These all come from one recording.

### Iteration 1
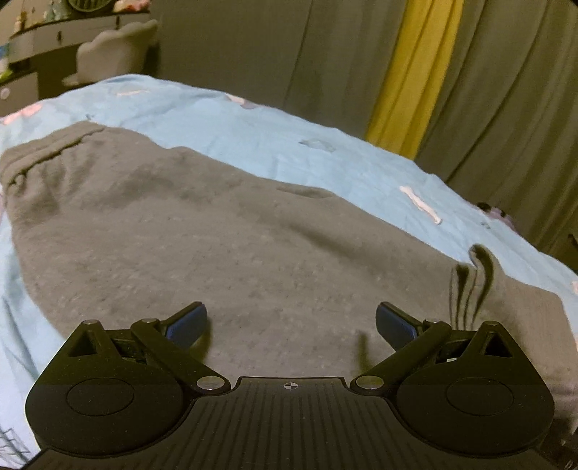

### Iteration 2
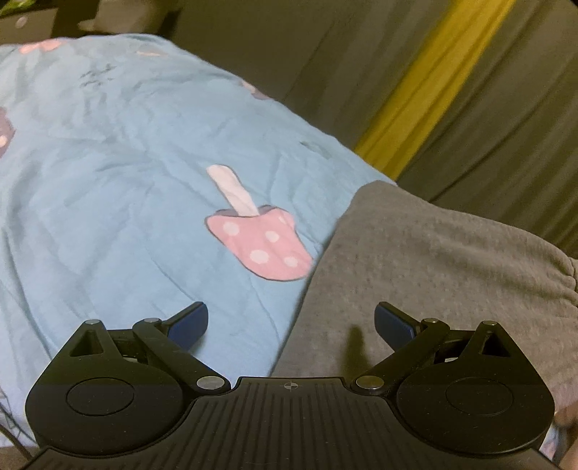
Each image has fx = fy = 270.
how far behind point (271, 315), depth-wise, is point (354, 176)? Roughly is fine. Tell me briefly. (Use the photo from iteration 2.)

0.28 meters, approximately.

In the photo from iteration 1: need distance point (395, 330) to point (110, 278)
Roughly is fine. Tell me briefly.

Roughly 0.18 meters in a straight line.

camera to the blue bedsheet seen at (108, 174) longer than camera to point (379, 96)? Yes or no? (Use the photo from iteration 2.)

no

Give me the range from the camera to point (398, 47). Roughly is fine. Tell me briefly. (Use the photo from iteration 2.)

Around 0.84 meters.

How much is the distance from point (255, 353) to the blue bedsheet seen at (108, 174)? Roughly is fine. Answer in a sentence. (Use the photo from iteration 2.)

That's roughly 0.21 meters.

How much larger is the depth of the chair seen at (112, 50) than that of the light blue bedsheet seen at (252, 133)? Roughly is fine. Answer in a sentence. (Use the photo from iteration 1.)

That's about 0.39 meters.

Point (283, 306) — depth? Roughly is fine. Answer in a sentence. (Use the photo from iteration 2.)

I'd estimate 0.23 meters.

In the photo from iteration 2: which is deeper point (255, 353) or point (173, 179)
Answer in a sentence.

Point (173, 179), it's more distant.

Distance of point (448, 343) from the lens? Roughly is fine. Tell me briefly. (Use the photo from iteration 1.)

Estimated at 0.08 meters.

